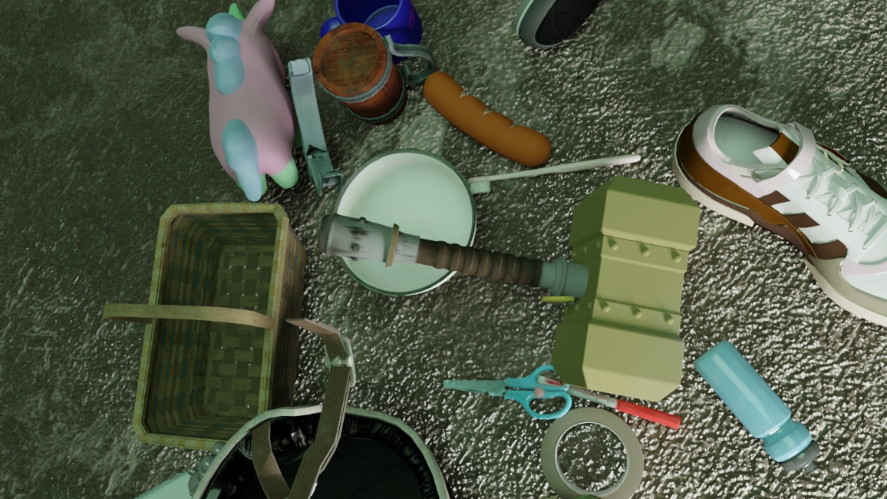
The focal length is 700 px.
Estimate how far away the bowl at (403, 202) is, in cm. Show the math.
Opposite edges: (403, 149), (403, 296)
Actual size across the view ≈ 15.5 cm
Size in the image = 296 - 149 = 147 px
Distance = focal length × actual size / size in the image = 700 × 15.5 / 147 = 73.8 cm
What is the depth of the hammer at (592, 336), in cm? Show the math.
Opposite edges: (321, 230), (682, 298)
Actual size across the view ≈ 33.7 cm
Size in the image = √((682 - 321)² + (298 - 230)²) = 367 px
Distance = focal length × actual size / size in the image = 700 × 33.7 / 367 = 64.3 cm
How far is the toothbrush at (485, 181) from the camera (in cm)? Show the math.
Opposite edges: (469, 187), (639, 161)
Actual size across the view ≈ 18.3 cm
Size in the image = √((639 - 469)² + (187 - 161)²) = 172 px
Distance = focal length × actual size / size in the image = 700 × 18.3 / 172 = 74.5 cm
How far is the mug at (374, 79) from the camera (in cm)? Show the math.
Opposite edges: (320, 39), (404, 107)
Actual size across the view ≈ 11.9 cm
Size in the image = √((404 - 320)² + (107 - 39)²) = 108 px
Distance = focal length × actual size / size in the image = 700 × 11.9 / 108 = 77.1 cm
